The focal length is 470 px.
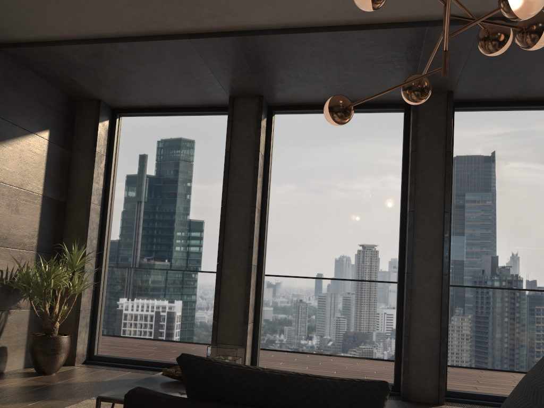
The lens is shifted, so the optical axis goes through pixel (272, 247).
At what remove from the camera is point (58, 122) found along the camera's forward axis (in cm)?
518

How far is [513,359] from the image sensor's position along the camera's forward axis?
4.52 meters

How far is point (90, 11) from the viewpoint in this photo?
371 centimetres

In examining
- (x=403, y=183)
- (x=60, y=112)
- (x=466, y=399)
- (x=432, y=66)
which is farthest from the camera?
(x=60, y=112)

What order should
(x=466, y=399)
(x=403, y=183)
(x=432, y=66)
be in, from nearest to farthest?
1. (x=432, y=66)
2. (x=466, y=399)
3. (x=403, y=183)

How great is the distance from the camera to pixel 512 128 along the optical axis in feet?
15.5

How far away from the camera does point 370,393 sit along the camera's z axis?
3.50 ft

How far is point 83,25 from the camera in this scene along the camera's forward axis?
3.92m

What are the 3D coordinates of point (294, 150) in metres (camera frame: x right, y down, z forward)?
(0.25, -1.07, 5.17)

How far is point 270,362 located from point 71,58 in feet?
11.7

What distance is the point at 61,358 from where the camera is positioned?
457 centimetres

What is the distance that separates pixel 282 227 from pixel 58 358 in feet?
8.52

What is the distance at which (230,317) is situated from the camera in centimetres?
484

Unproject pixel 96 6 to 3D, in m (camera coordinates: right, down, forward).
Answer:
(-1.35, -1.86, 3.63)

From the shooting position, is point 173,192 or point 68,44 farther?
point 173,192

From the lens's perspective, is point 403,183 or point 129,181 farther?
point 129,181

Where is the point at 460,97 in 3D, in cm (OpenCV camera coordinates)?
(190, -151, 473)

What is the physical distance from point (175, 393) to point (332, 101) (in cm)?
200

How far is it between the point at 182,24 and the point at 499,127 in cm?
324

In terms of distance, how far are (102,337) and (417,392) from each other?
11.4ft

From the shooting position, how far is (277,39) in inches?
152

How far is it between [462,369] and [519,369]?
515mm

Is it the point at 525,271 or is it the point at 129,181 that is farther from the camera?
the point at 129,181
